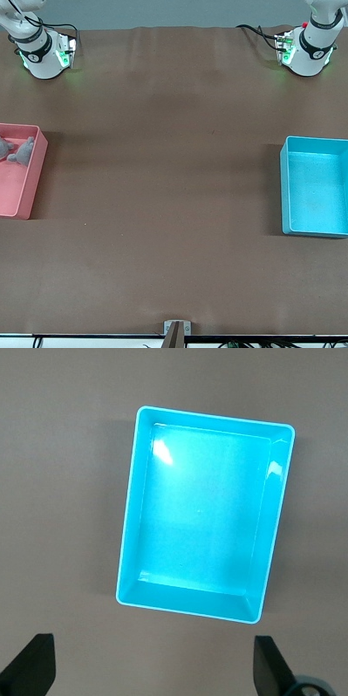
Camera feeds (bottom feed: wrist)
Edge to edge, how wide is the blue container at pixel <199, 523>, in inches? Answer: 9.7 inches
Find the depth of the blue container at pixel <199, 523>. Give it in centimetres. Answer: 63.6 centimetres
